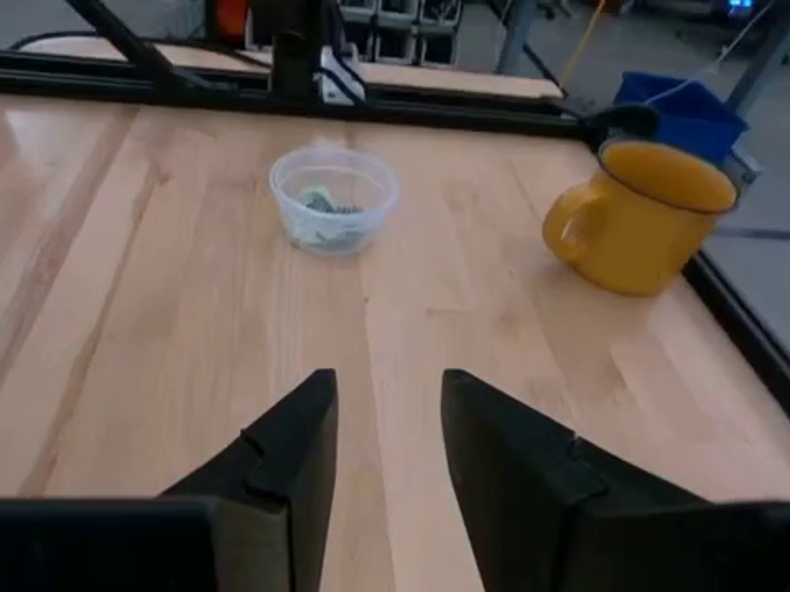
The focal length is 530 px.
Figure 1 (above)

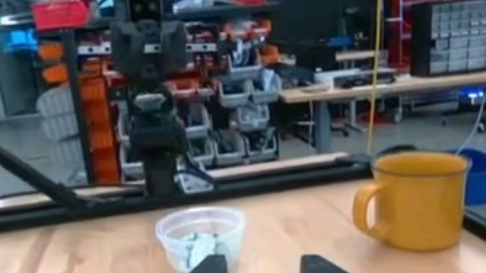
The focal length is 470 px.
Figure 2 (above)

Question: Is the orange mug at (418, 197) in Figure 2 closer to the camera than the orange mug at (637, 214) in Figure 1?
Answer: No

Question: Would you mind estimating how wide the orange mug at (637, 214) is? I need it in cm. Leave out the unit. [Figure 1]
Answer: 13.3

